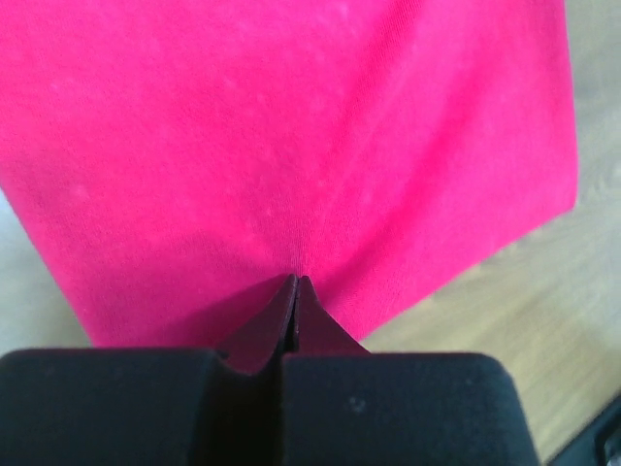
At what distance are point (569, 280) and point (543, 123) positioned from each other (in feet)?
0.370

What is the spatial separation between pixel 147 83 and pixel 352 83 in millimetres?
72

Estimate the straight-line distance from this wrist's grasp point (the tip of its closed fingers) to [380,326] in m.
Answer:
0.052

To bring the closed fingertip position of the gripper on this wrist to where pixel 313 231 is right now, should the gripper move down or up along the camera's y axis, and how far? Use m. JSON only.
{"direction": "up", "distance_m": 0.021}

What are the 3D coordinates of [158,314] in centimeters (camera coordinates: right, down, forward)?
(-5.2, 2.6, 12.8)

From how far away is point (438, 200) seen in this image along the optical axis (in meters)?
0.171

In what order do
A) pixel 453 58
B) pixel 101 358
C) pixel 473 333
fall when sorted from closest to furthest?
pixel 101 358 < pixel 453 58 < pixel 473 333

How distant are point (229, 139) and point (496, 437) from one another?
11.8 cm

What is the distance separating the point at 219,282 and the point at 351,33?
0.334 feet

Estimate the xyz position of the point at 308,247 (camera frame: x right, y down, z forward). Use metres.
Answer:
(-0.002, 0.004, 0.148)

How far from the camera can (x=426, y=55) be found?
0.153 metres

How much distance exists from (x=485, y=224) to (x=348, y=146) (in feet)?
0.297

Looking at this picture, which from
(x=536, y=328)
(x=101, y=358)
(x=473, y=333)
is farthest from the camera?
(x=536, y=328)

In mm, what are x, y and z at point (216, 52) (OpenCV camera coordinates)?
(-30, -58, 119)

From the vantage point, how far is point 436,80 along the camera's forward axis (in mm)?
159

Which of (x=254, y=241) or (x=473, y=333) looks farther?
(x=473, y=333)

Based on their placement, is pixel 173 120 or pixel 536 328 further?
pixel 536 328

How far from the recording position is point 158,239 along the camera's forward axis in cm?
12.3

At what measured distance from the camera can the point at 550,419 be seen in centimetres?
27.0

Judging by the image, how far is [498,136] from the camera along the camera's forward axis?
0.594ft

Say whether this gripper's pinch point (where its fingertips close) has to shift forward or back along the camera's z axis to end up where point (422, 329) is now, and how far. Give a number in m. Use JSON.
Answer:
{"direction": "forward", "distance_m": 0.045}

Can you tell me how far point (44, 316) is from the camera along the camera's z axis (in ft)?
0.388

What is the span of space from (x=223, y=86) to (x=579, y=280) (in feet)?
0.842

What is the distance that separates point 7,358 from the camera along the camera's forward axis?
0.033 m

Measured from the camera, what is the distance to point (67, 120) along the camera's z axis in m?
0.105

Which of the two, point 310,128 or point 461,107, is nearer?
point 310,128

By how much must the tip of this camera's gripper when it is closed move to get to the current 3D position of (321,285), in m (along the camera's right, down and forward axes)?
(0.010, 0.001, 0.004)
